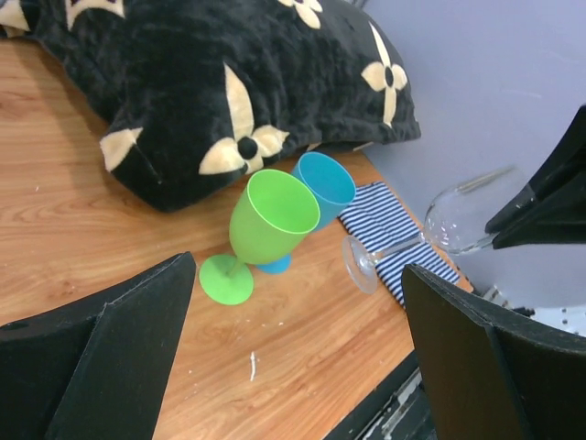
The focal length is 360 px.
the blue cup forward offset from the gripper tips along the gripper's pointing direction:
26.6 cm
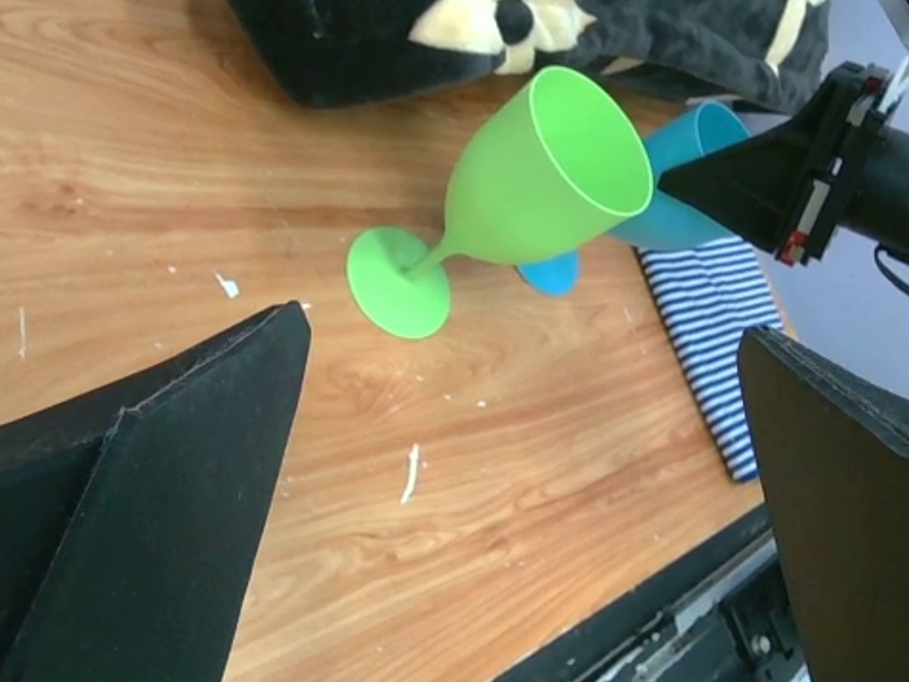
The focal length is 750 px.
the green cup at <556, 169> forward offset from the gripper tips along the gripper's pointing direction:
14.9 cm
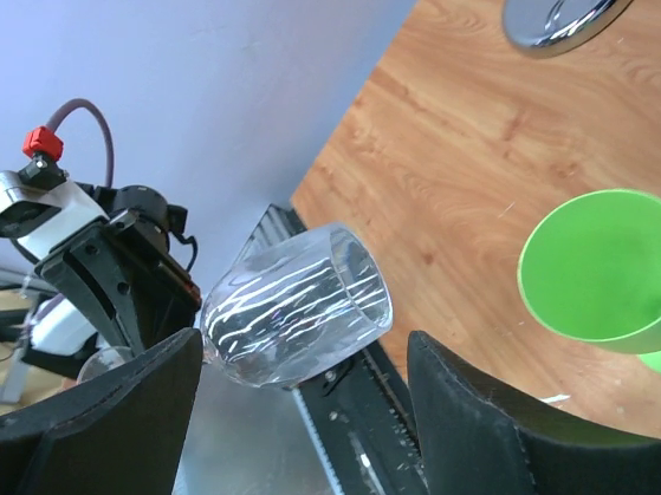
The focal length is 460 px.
the green cup forward offset from the gripper tips along the gripper's pointing direction:
11.3 cm
